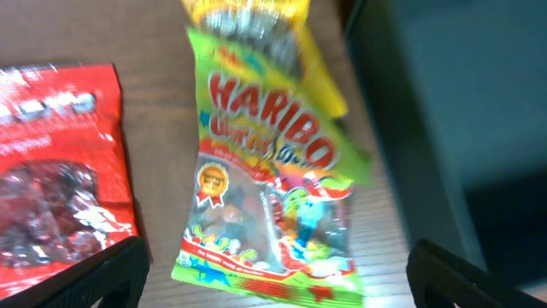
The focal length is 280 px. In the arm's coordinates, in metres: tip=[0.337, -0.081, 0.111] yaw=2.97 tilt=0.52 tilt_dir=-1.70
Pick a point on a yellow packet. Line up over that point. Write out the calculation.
Yellow packet: pixel (262, 24)
Going straight down, the gripper lands at: (277, 210)
Offset right in the picture ≈ -0.010 m
Offset up in the picture ≈ 0.130 m
Picture right, in the arm's axes = (cos(yaw), sin(yaw)) = (cos(2.97), sin(2.97)) = (-0.985, 0.171)
Picture up, in the arm's axes = (-sin(yaw), cos(yaw)) = (-0.171, -0.985)
Move = offset right × picture right + offset up × picture up = -0.010 × (-0.985, 0.171) + 0.130 × (-0.171, -0.985) = (-0.012, -0.130) m
Goal = tip + move = (0.337, -0.081) + (-0.012, -0.130) = (0.325, -0.211) m
Distance to move = √((-0.012)² + (-0.130)²) = 0.131 m
Lined up before the move (within 0.02 m)? 0.131 ≥ 0.02, so no
